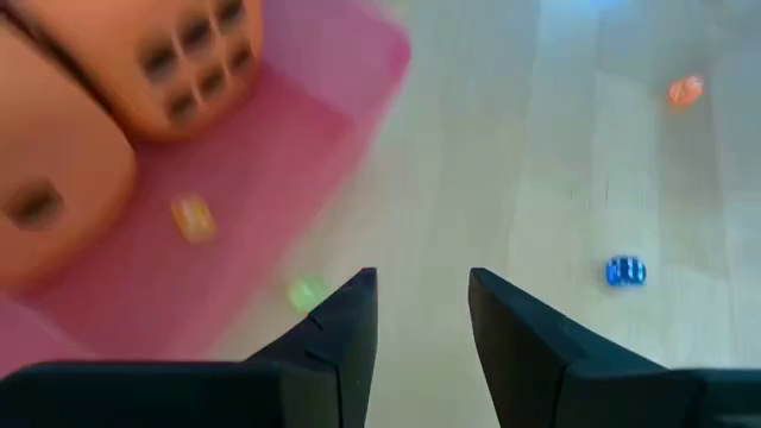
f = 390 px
The way the pink tray @ (144, 302) must go, vertically in the frame, to land at the dice @ (162, 54) is up.
In image coordinates, the gripper lies on the following side of the pink tray @ (144, 302): right.
Best lateral move for the gripper to line up with the dice @ (162, 54): left.
